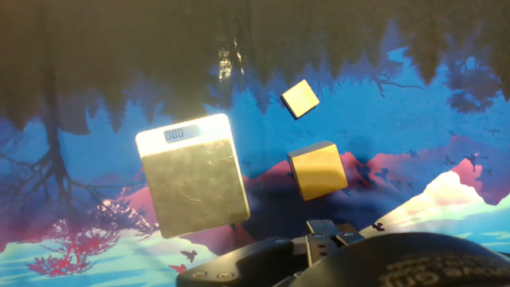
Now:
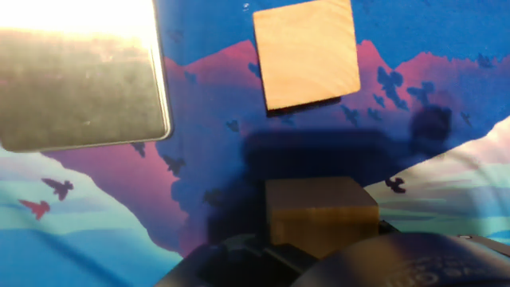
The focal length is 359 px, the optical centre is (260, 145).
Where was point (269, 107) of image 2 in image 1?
[304, 199]
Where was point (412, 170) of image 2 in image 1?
[386, 217]
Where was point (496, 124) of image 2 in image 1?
[427, 185]
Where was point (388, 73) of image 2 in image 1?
[362, 167]
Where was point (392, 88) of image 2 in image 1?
[366, 174]
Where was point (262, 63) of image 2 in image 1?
[299, 180]
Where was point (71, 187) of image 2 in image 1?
[196, 254]
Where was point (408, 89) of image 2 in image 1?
[374, 174]
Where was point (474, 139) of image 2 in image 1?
[416, 195]
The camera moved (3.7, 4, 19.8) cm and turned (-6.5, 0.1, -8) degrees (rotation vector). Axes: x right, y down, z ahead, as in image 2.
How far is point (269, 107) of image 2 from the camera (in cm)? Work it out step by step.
Match in image 1: (304, 199)
Lens distortion: small
Corrected for the turn = (304, 199) rotated by (6.5, -0.1, 8) degrees = (298, 163)
Parallax in y = 163 - 107 = 56 px
Pixels from centre = 163 - 145 = 18 px
Depth = (focal length * move down - pixels from centre * move ahead) / parallax = (359 * 4 - 18 * 19.8) / 56 = (1436 - 356.4) / 56 = 1079.6 / 56 = 19.3 cm
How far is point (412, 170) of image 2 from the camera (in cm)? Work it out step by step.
Match in image 1: (386, 217)
Lens distortion: small
Corrected for the turn = (386, 217) rotated by (6.5, -0.1, 8) degrees = (375, 192)
Parallax in x = 375 - 412 = -37 px
Pixels from centre = 375 - 260 = 115 px
Depth = (focal length * move right - pixels from centre * move ahead) / parallax = (359 * 3.7 - 115 * 19.8) / (-37) = (1328.3 - 2277) / (-37) = -948.7 / (-37) = 25.6 cm
